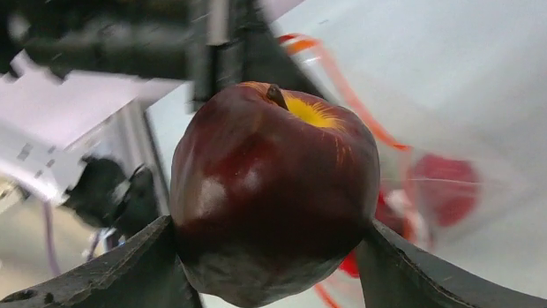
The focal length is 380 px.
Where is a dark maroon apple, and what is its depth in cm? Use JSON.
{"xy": [275, 176], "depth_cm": 9.9}
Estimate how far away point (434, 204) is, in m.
0.433
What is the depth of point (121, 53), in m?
0.231
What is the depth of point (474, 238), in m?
0.398
